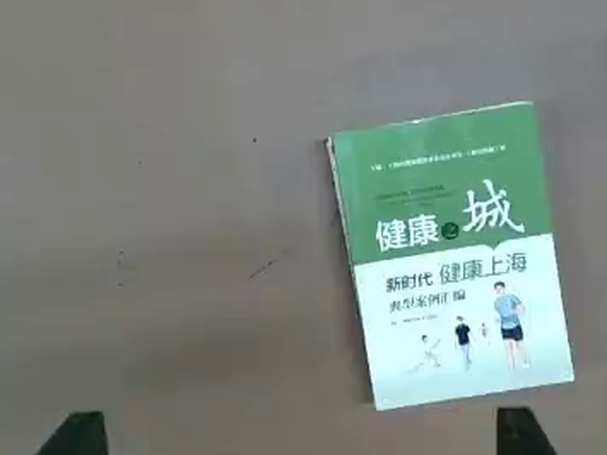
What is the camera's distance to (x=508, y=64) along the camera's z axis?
58.3 cm

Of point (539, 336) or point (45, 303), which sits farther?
point (45, 303)

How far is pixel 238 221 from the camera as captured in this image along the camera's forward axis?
0.602m

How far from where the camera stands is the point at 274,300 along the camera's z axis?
607 millimetres

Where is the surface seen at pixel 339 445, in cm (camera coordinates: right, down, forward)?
(3.4, 19.8, 61.6)

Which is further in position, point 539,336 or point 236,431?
point 236,431

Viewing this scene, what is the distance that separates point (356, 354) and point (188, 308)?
0.515ft

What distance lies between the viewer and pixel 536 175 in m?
0.547

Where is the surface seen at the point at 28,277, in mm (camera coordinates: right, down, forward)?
(-246, 44, 611)

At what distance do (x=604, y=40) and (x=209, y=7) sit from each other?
36.1 centimetres

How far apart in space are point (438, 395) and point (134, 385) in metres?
0.272

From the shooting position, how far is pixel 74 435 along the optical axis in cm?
13.2

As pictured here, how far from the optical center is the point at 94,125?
23.55 inches

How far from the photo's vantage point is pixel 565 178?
0.591 meters

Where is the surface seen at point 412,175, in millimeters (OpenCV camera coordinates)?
(92, -44, 551)

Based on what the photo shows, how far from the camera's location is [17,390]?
0.620 meters

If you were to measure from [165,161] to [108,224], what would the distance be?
76mm

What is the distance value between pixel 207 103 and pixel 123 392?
0.271m

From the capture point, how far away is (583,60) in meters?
0.581

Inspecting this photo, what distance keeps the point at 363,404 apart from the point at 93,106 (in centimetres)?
36.2
